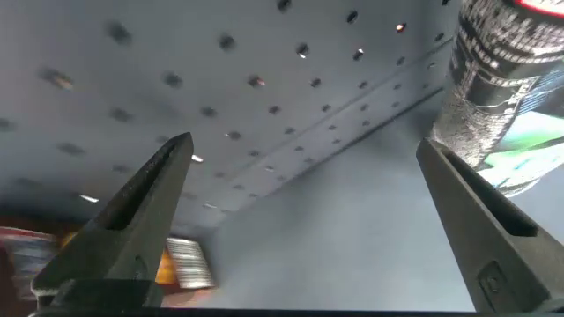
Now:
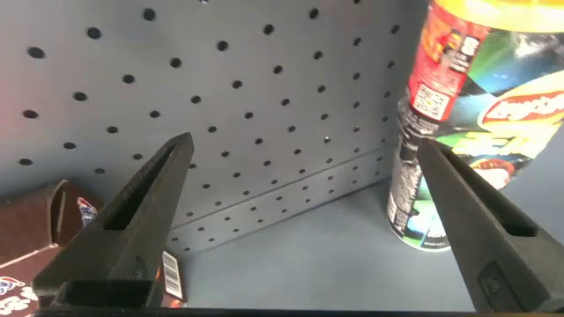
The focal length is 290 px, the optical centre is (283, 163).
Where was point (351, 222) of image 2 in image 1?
[396, 158]
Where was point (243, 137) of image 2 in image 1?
[228, 83]
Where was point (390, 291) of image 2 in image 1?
hidden
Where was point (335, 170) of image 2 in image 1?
[370, 96]
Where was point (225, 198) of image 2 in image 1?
[228, 166]
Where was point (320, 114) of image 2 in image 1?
[344, 17]
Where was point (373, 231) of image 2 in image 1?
hidden
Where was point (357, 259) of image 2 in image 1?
[411, 205]
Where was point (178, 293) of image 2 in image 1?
[203, 280]
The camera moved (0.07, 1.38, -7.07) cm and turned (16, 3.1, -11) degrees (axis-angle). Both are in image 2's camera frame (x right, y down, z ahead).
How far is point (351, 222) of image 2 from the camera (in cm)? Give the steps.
In image 1: (396, 158)
Lens distortion: small
Without the rotation = (396, 158) rotated by (-16, -3.1, 11) degrees = (374, 261)
Disparity in y = 261 - 222 = 39 px
Pixels from centre = 261 - 163 = 98 px
Depth = (focal length * move down - pixels from centre * move ahead) / disparity = (290 * 1.38 - 98 * (-7.07)) / 39 = (400.2 - (-692.86)) / 39 = 1093.06 / 39 = 28.0 cm
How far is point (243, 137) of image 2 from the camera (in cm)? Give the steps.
In image 1: (228, 83)
Lens distortion: small
Without the rotation = (228, 83) rotated by (-16, -3.1, 11) degrees = (222, 155)
Disparity in x = 222 - 243 = -21 px
Pixels from centre = 222 - 283 = -61 px
Depth = (focal length * move right - pixels from centre * move ahead) / disparity = (290 * 0.07 - (-61) * (-7.07)) / (-21) = (20.3 - 431.27) / (-21) = -410.97 / (-21) = 19.6 cm
